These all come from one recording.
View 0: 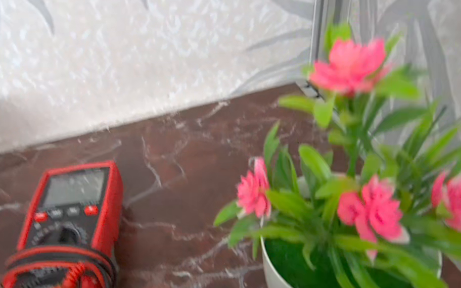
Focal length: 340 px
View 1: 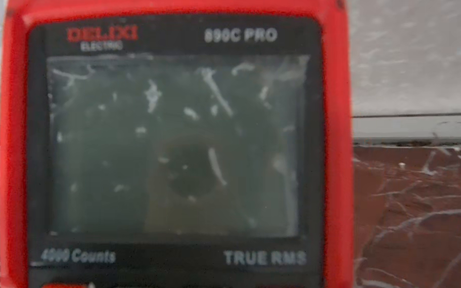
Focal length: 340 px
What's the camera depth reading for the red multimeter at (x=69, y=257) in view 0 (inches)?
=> 9.4 in
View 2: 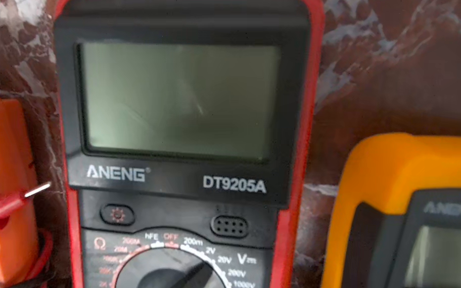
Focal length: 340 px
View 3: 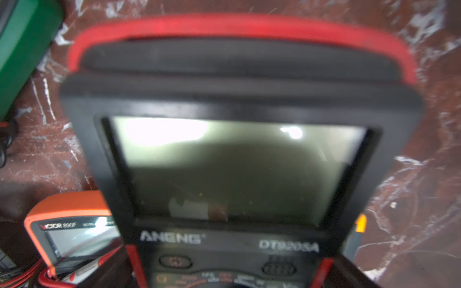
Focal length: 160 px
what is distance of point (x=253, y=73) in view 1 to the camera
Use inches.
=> 3.1 in
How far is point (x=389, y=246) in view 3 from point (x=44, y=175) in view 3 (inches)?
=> 15.0 in
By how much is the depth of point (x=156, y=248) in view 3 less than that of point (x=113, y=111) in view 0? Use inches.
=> 17.4 in
